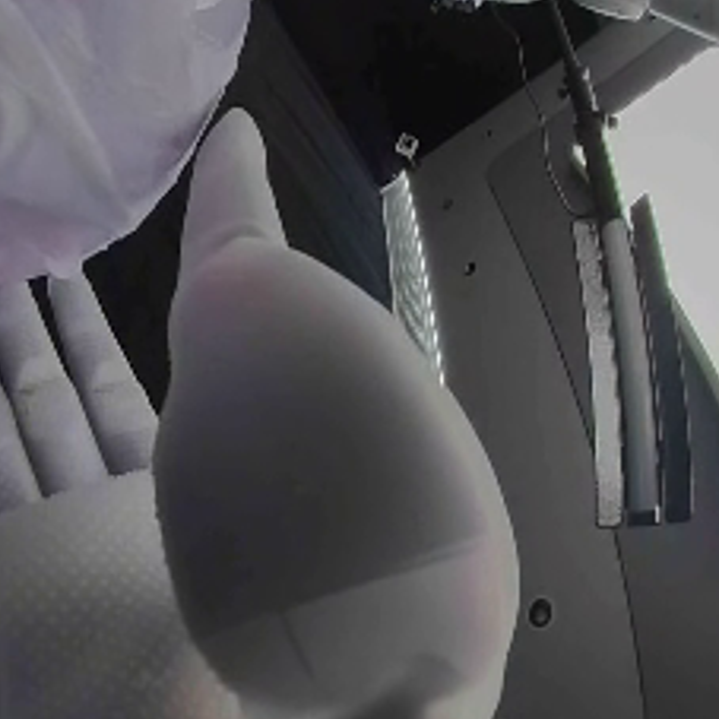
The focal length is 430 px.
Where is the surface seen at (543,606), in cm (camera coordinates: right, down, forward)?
(61.5, 62.4, 129.6)

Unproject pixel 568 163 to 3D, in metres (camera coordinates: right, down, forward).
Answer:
(1.068, -0.704, 1.963)

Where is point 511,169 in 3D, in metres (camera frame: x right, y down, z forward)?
(0.919, -0.826, 2.378)

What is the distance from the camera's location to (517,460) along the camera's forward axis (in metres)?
1.608

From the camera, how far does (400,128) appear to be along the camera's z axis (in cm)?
289.9

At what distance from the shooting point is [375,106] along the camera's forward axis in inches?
110.48

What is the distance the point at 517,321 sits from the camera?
1.914m

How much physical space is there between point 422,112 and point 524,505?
219.1 cm

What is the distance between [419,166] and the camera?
9.844 ft

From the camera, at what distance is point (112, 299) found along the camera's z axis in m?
0.712

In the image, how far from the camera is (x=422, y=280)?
7.917 ft

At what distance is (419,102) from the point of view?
279.0 cm

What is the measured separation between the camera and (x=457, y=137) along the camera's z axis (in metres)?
2.874

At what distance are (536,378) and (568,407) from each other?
7.05 inches
